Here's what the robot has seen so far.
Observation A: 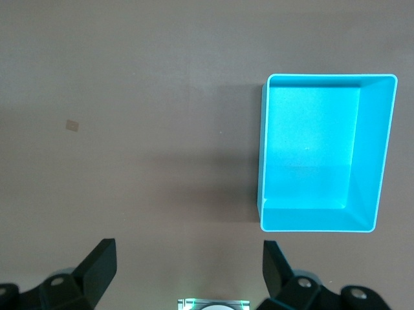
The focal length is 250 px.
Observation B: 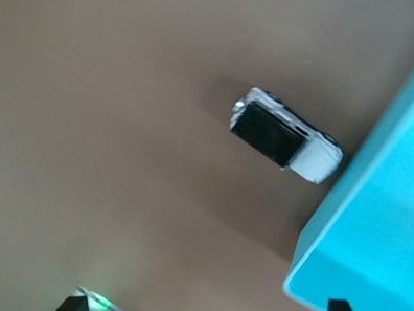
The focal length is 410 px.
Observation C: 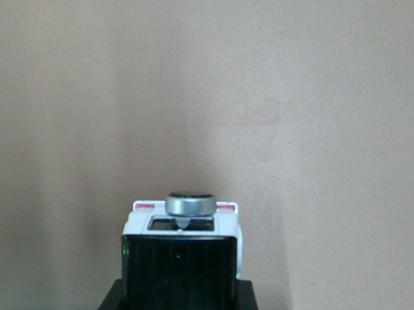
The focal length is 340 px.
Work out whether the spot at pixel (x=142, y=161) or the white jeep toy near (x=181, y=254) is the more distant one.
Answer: spot at pixel (x=142, y=161)
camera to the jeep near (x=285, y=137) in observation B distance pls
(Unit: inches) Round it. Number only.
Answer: 16
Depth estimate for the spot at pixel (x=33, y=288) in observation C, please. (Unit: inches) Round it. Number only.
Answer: 9
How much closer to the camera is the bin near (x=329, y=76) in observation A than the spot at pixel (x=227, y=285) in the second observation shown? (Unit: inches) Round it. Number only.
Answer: 3
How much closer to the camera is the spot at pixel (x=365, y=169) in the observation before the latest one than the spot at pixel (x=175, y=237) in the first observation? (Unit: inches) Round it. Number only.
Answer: 12
